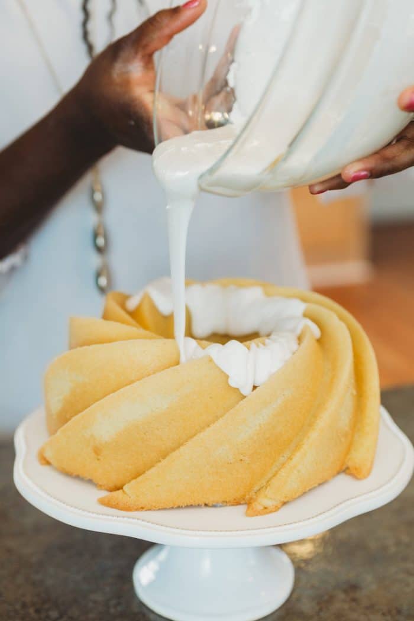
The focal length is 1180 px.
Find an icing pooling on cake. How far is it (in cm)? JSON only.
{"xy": [236, 323], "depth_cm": 91.3}
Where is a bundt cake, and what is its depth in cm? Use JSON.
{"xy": [213, 401], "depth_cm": 79.8}
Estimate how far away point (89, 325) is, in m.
0.861
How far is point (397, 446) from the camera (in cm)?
84.6
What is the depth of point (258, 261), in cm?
113.7
